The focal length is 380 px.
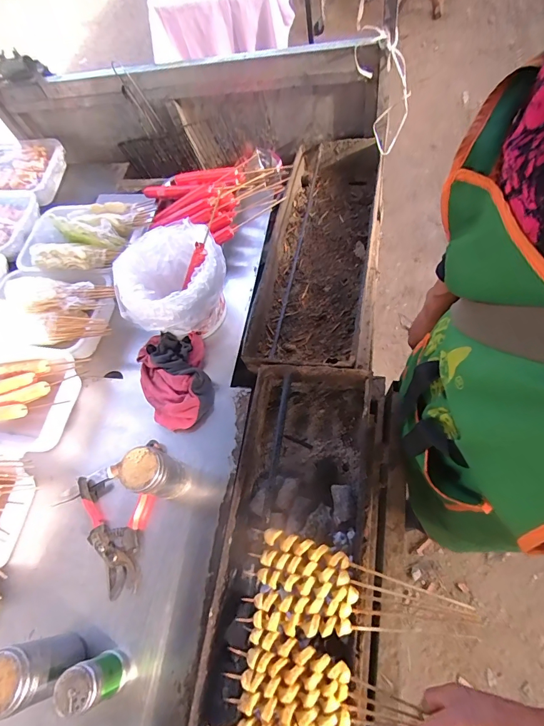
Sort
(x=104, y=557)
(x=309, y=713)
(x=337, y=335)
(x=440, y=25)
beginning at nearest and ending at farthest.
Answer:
(x=309, y=713) → (x=104, y=557) → (x=337, y=335) → (x=440, y=25)

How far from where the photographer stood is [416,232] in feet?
5.348

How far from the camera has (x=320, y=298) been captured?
31.37 inches

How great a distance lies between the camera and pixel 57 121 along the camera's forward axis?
990mm

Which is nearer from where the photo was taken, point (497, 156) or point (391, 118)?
point (497, 156)

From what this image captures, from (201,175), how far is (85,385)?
1.731ft

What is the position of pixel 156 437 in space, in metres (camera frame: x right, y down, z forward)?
(-0.208, 0.133, 0.683)

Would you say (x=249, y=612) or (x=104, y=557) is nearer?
(x=249, y=612)

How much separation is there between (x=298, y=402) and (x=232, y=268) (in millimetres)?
366

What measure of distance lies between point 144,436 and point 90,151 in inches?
34.06

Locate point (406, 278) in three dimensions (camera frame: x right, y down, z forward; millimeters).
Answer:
(564, -352, 1593)

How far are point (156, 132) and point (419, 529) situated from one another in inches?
51.66

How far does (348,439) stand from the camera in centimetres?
66.0

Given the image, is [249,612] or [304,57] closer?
[249,612]

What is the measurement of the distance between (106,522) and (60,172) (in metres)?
0.904

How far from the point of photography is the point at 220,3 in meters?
1.420

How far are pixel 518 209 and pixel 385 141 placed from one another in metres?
0.679

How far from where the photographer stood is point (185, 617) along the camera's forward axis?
55.2 cm

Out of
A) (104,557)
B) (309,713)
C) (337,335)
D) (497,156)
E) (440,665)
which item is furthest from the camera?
(440,665)

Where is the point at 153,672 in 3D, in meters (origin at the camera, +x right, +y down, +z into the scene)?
(-0.167, 0.436, 0.536)

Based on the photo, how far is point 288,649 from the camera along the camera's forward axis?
480mm

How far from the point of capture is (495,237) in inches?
10.62

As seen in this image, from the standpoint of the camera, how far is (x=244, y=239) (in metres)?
0.899
